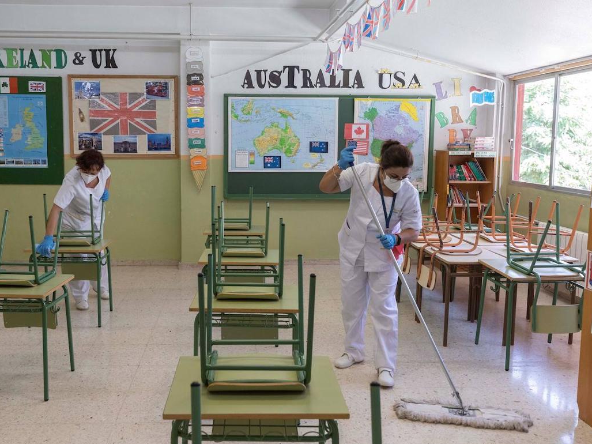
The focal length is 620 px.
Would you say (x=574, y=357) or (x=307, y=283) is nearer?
(x=574, y=357)

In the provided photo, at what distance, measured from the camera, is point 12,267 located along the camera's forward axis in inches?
264

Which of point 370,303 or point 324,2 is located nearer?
point 370,303

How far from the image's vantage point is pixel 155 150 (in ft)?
22.2

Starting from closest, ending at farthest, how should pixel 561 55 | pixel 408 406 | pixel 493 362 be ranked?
pixel 408 406 < pixel 493 362 < pixel 561 55

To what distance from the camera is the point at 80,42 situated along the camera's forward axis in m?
6.54

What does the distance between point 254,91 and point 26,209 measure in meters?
2.78

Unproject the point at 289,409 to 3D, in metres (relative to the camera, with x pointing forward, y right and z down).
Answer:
(1.69, -0.02, 0.51)

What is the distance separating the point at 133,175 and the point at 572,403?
4.99 m

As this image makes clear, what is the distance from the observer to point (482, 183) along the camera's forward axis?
6804 mm

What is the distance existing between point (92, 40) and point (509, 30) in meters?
4.18

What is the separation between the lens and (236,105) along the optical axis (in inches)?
262

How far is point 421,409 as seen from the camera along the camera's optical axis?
3.11 m

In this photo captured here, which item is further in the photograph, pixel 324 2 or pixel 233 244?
pixel 324 2

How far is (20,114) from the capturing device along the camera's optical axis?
21.7 ft

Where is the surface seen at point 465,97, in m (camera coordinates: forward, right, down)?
(6.90, 1.90, -1.40)

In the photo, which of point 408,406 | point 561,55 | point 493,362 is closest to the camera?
point 408,406

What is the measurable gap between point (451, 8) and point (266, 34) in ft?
7.16

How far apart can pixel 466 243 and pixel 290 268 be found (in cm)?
242

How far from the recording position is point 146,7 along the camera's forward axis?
6.42m

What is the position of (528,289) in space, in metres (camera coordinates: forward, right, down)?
(4.51, 1.71, 0.50)

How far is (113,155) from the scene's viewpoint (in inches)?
265

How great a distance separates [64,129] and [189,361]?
532cm
